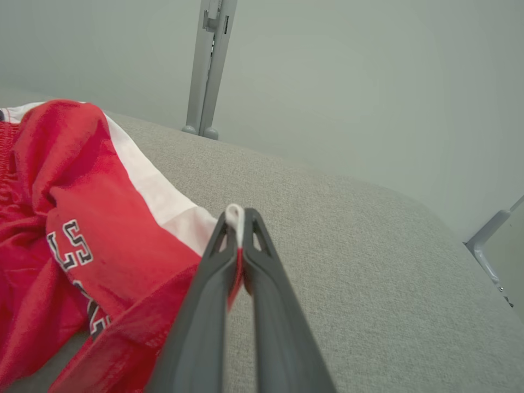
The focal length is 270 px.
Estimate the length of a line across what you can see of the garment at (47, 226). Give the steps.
Actual size ~ 15.5 cm
Edges: (47, 101), (47, 361)
Apparent size = 361 - 101 = 260 px
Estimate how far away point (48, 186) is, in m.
0.154
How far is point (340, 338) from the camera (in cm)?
17.9
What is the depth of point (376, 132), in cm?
67.3
